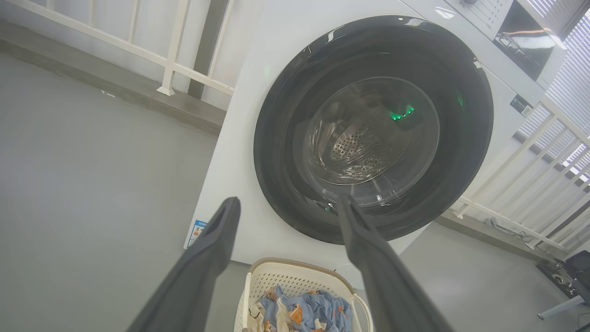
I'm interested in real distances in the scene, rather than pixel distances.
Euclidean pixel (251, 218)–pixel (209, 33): 1108 millimeters
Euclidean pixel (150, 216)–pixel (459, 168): 807 millimeters
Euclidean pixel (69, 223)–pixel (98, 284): 192 millimeters
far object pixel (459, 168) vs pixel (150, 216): Pixel (150, 216)
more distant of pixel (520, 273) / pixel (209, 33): Pixel (520, 273)
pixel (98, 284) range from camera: 465 millimeters
